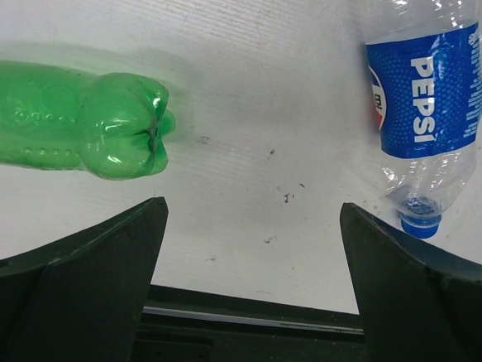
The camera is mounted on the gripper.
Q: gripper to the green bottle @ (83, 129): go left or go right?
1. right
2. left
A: 2
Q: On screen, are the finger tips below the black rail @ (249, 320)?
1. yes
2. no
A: 2
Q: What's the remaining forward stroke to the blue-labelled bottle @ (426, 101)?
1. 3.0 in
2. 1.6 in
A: 1
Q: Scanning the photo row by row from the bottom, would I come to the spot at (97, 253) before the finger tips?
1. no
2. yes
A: 2
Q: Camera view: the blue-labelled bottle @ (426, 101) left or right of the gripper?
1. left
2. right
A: 2
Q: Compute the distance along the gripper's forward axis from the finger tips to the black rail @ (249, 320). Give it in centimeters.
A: 0.5 cm.
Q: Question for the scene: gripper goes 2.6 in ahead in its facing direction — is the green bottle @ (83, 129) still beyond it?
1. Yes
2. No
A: 2
